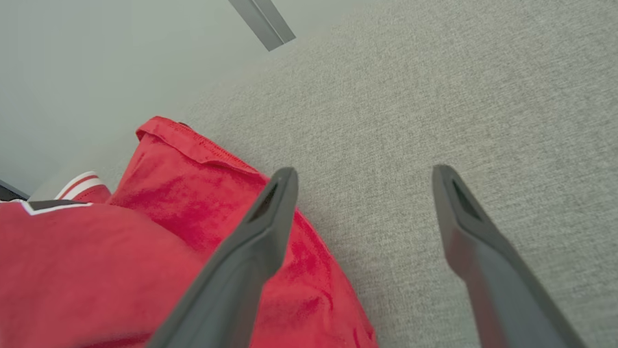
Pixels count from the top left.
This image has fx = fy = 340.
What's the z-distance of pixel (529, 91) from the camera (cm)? It's about 16.2 cm away.
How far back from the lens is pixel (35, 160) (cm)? 109.1 cm from the camera.
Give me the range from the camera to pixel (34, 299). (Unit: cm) Somewhere near 19.8 cm.
